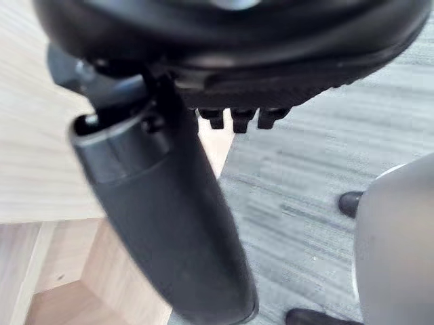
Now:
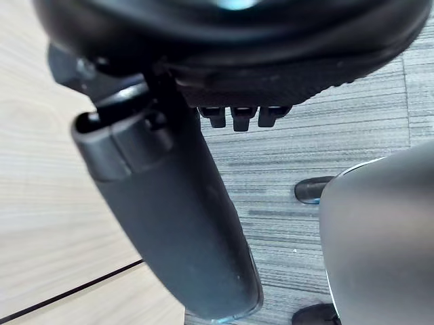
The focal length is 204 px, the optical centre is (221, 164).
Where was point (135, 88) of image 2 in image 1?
moved
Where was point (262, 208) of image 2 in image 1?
[295, 205]
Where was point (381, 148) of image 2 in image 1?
out of view
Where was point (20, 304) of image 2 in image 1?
[66, 213]
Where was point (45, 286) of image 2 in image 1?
[91, 204]
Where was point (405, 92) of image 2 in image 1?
out of view
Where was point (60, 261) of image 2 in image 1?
hidden
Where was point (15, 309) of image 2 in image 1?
[59, 215]
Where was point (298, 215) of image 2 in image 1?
[332, 226]
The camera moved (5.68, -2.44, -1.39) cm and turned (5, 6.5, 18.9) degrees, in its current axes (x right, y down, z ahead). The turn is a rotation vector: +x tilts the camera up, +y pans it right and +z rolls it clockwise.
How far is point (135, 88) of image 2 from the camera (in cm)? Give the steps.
Same point in image 1: it moved, so can't triangulate
Depth ≈ 5.0 cm
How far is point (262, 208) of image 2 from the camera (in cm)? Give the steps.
Same point in image 1: (295, 205)
Lens distortion: small
Corrected for the turn = (295, 205) rotated by (-5, -6.5, -18.9) degrees = (283, 200)
Disparity in x = 283 - 262 = 21 px
Pixels from centre = 283 - 221 = 62 px
Depth = (focal length × move right - pixels from centre × move ahead) / disparity = (204 × 5.68 - 62 × (-1.39)) / 21 = (1158.72 - (-86.18)) / 21 = 1244.9 / 21 = 59.3 cm
